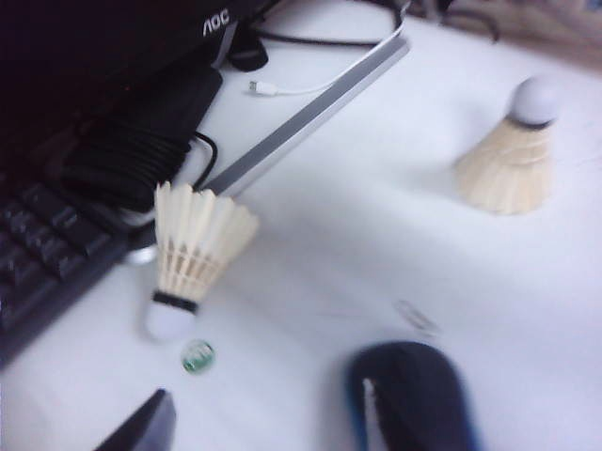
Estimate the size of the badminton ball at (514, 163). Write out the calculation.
Actual span ~ 7.5 cm
Endpoints: (480, 207), (557, 110)
Span in pixels = sqrt((557 - 480)**2 + (207 - 110)**2) = 124 px
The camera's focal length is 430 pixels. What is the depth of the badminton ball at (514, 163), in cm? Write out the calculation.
Depth = focal length * actual span / span in pixels = 430 * 7.5 / 124 = 26.0 cm
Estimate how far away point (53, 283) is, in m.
0.251
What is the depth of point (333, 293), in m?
0.265
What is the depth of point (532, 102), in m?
0.241
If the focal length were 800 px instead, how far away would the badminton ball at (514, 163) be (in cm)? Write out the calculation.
Depth = focal length * actual span / span in pixels = 800 * 7.5 / 124 = 48.4 cm
